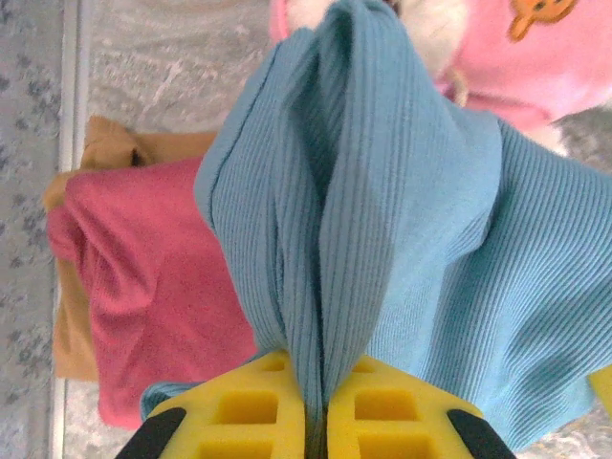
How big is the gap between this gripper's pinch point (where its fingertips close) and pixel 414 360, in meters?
0.041

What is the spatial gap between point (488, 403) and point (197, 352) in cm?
16.2

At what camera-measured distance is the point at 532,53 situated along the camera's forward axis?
189 millimetres

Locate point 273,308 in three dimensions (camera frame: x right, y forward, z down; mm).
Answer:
(-8, 77, 16)

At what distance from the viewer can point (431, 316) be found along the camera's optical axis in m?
0.118

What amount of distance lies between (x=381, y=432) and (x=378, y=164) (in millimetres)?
44

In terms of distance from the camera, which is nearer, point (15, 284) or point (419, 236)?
point (419, 236)

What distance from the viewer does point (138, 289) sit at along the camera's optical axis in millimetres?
227

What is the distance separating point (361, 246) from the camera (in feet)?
0.218

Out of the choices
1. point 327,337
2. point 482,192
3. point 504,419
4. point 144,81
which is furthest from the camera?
point 144,81

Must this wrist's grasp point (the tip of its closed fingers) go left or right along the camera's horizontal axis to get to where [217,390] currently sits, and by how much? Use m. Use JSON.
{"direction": "left", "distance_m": 0.019}

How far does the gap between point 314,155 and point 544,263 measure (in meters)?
0.083

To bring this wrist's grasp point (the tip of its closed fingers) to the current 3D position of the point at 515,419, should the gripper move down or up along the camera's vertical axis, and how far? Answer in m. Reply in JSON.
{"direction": "down", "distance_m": 0.033}

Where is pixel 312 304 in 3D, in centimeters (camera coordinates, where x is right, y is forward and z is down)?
(0.0, 6.8, 1.4)

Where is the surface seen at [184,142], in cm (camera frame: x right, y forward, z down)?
(-9.4, 27.7, -6.5)

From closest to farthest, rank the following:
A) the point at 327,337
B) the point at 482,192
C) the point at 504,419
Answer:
1. the point at 327,337
2. the point at 482,192
3. the point at 504,419

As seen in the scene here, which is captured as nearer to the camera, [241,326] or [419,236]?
[419,236]

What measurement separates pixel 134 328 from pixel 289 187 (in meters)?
0.198

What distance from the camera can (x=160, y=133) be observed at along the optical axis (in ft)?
0.933

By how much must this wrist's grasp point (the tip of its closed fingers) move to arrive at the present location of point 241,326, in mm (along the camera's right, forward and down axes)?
(-43, 133, 23)

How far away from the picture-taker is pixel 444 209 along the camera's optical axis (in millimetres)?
90

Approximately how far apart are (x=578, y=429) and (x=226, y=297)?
0.259 meters

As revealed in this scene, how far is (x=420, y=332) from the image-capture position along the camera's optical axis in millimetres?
116

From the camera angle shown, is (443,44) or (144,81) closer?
(443,44)

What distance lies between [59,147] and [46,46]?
87 millimetres

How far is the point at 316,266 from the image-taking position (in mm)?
70

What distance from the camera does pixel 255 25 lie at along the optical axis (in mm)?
278
